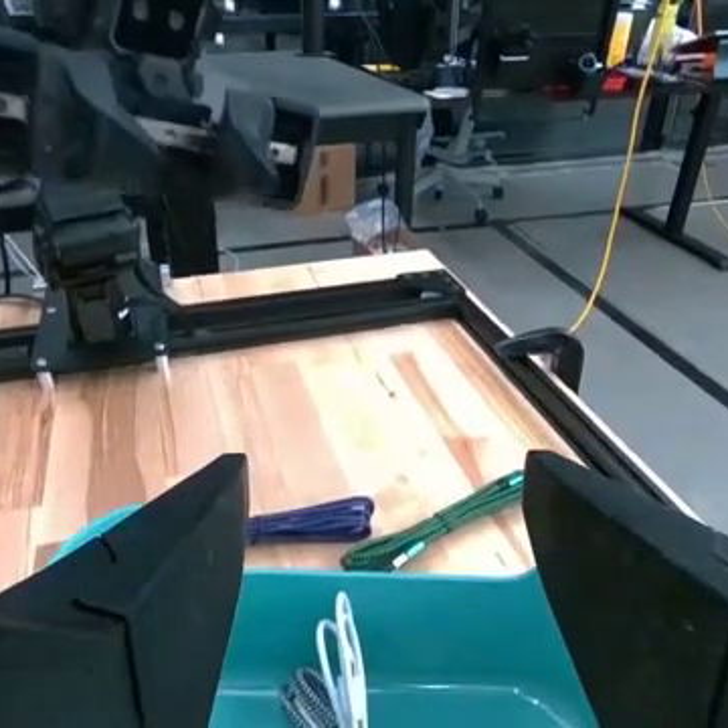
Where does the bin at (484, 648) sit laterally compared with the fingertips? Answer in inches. 2.8 right
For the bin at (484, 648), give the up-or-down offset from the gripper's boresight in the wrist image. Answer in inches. 8.3 down
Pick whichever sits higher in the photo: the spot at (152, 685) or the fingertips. the fingertips
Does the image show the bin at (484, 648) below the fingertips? yes
